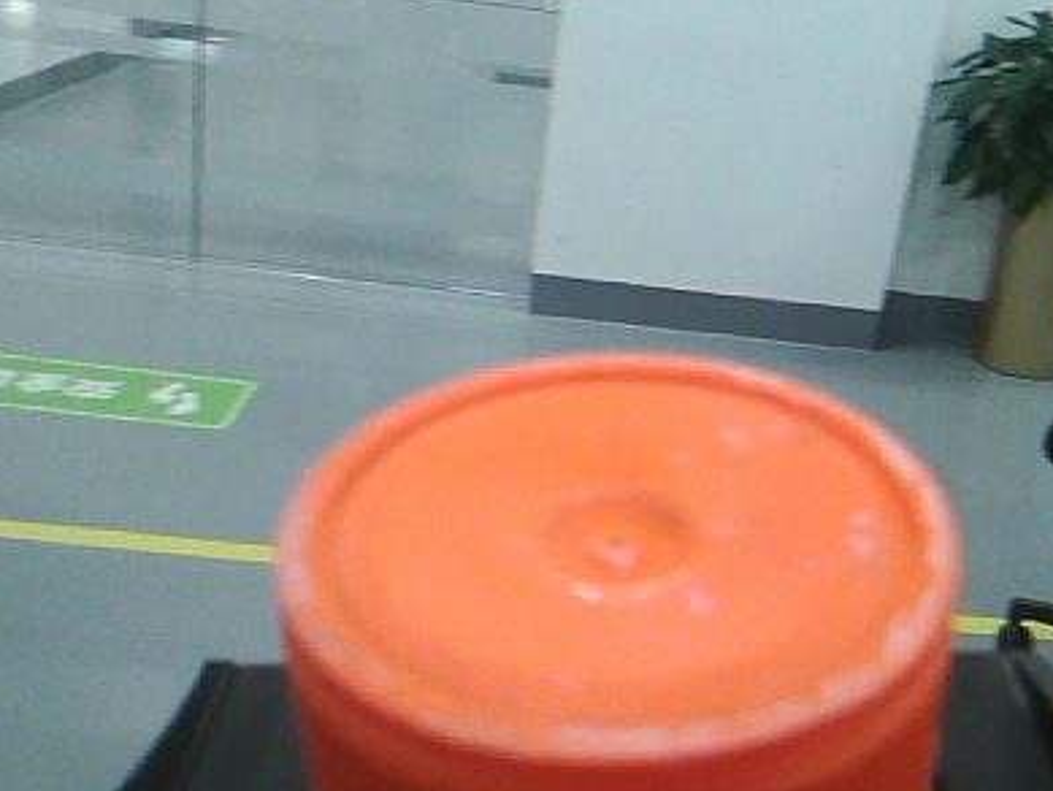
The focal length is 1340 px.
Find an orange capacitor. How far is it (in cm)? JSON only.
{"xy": [618, 562], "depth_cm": 8.7}
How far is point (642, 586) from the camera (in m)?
0.085
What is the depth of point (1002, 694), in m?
0.101
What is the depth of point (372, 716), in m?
0.077
